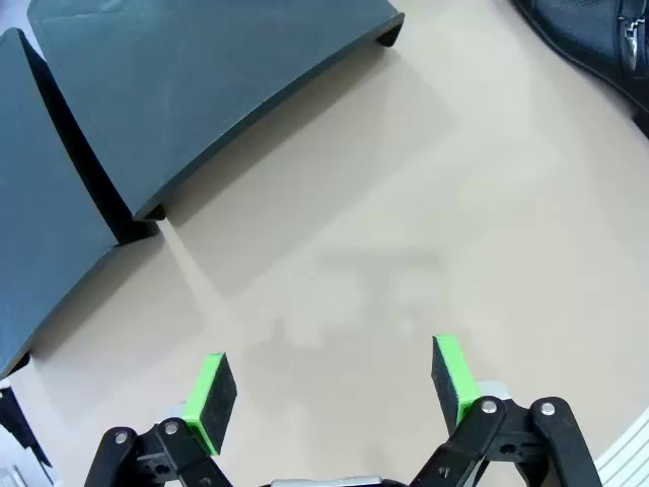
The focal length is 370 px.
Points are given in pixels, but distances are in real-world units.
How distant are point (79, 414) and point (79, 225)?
0.660ft

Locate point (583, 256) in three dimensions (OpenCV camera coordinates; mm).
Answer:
(184, 4, 223)

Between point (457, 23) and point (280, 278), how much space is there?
0.821 feet

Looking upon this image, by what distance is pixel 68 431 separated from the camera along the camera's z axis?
27.2cm

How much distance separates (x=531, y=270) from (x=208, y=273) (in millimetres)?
232

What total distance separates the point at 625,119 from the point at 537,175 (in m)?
0.115

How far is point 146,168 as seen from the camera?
204 millimetres

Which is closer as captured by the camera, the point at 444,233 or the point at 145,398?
the point at 444,233

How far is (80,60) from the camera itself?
0.640 ft

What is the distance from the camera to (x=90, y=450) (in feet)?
0.873

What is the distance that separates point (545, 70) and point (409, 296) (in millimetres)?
216

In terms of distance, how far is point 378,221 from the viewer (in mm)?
247

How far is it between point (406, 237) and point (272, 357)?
0.124m

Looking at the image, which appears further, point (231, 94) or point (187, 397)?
point (187, 397)

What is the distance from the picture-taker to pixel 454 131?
0.245 m

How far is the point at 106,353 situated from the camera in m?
0.270

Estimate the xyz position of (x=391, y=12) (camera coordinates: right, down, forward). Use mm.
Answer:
(39, -148, 194)

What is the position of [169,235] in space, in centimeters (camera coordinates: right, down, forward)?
(-12.5, -1.1, 27.0)

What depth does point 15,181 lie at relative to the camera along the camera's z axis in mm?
202

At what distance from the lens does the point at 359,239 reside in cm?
24.8

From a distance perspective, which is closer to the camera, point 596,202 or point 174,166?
point 174,166
